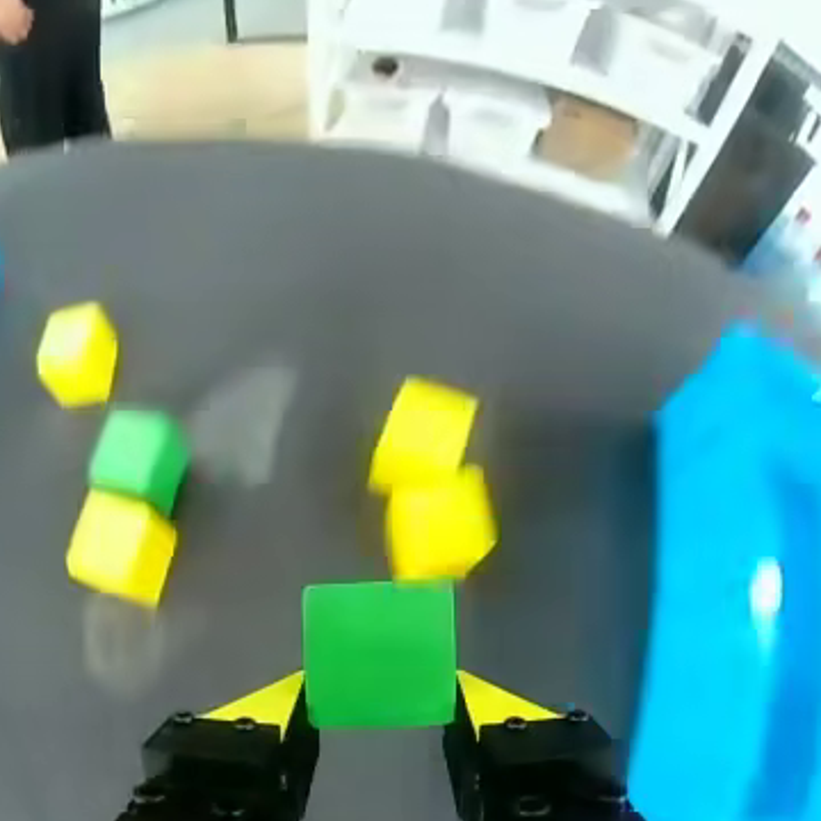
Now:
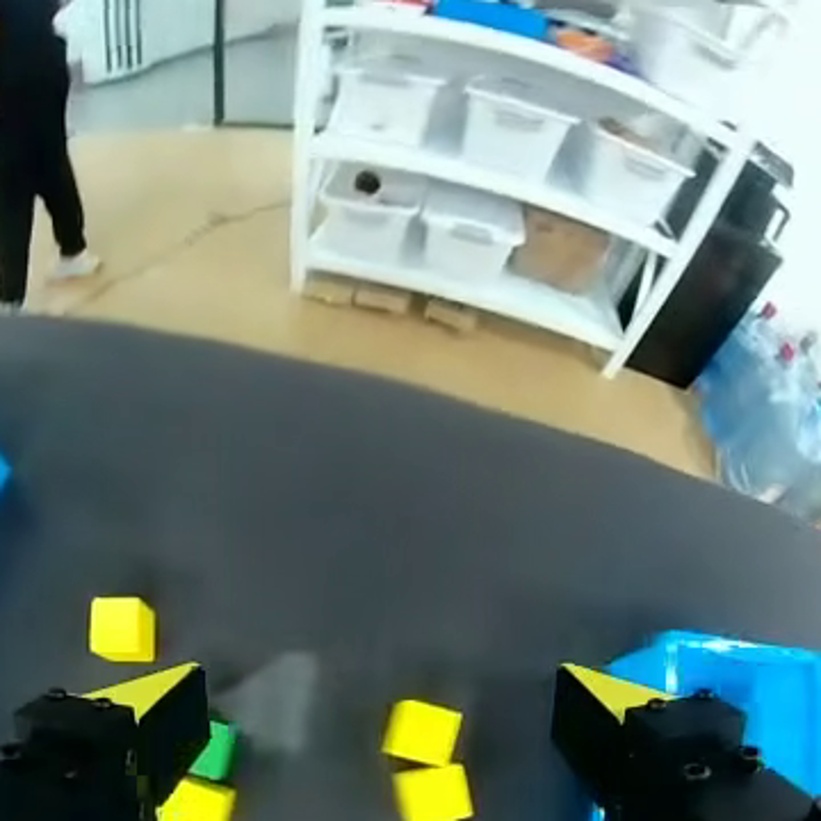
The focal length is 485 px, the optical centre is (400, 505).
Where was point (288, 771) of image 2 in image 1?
[248, 499]
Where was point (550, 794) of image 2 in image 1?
[597, 560]
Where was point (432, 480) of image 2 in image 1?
[439, 218]
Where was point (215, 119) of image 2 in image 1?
[228, 38]
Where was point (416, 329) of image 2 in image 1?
hidden
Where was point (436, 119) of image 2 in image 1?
[456, 1]
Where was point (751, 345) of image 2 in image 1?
[787, 246]
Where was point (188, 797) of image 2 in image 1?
[105, 510]
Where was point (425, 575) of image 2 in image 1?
[430, 293]
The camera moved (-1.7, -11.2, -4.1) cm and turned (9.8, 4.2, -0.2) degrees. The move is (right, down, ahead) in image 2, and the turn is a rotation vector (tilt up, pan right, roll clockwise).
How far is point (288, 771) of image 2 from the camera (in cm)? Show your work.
In image 1: (248, 499)
Lens distortion: too large to triangulate
Depth ≈ 22.6 cm
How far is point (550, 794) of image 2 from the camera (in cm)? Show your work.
In image 1: (597, 560)
Lens distortion: too large to triangulate
Depth ≈ 23.7 cm
